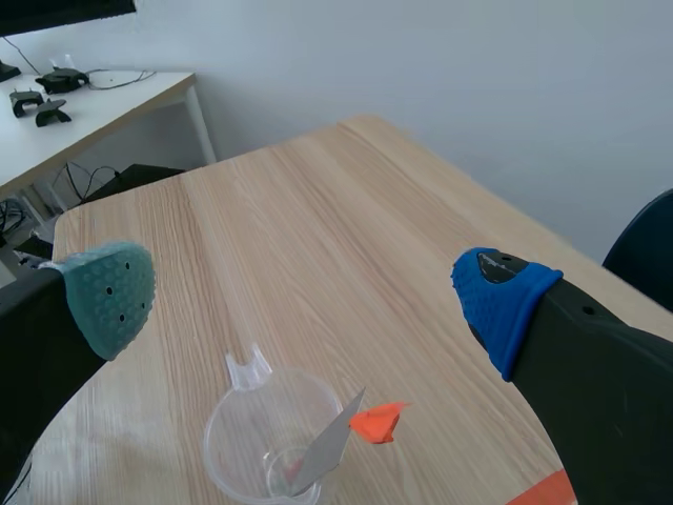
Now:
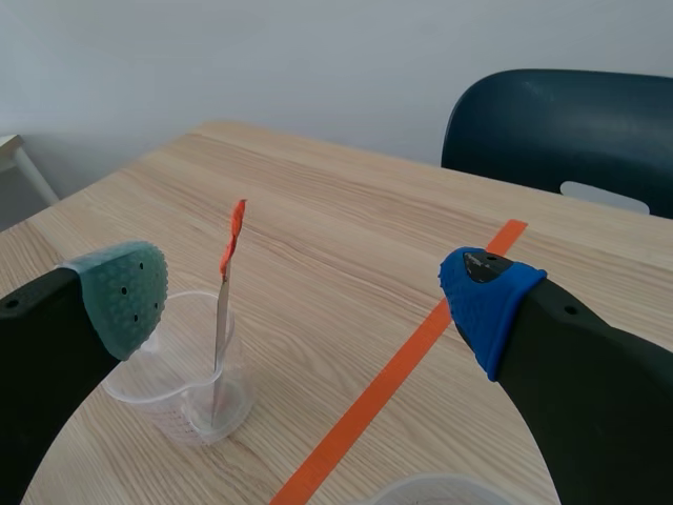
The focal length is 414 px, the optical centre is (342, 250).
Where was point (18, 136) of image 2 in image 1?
[194, 74]
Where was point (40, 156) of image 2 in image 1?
[206, 97]
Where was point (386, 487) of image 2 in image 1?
out of view
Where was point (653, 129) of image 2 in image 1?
out of view
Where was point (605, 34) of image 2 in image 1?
out of view
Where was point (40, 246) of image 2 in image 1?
[184, 210]
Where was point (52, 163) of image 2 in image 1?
[213, 106]
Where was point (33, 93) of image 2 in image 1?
[217, 40]
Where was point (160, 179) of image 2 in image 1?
[304, 172]
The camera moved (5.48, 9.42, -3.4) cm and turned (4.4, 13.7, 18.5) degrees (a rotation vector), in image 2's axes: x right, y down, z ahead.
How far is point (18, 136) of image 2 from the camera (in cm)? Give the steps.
Same point in image 1: (194, 74)
Lens distortion: too large to triangulate
Depth by eye ≈ 107.1 cm
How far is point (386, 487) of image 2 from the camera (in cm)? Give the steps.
Same point in image 1: out of view, so can't triangulate
Depth by eye ≈ 26.8 cm
